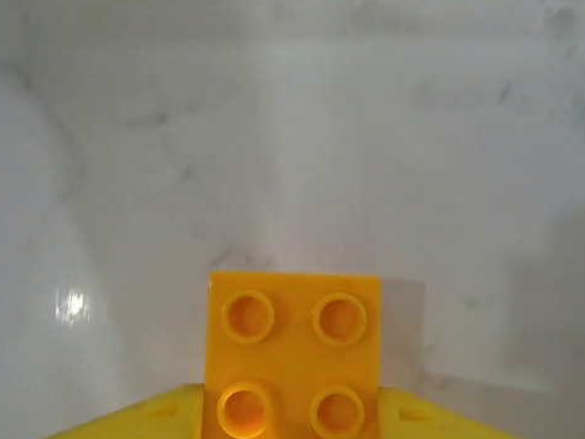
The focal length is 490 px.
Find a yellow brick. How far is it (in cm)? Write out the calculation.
Location: (292, 384)
Edges: (204, 396), (378, 397)
Size in the image = sqrt((378 - 204)^2 + (397 - 396)^2) = 174 px
Physical size: about 3.1 cm
Distance = focal length * physical size / size in the image = 490 * 3.1 / 174 = 8.7 cm
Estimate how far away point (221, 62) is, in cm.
12.4
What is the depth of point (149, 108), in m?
0.123
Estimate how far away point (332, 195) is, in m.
0.117
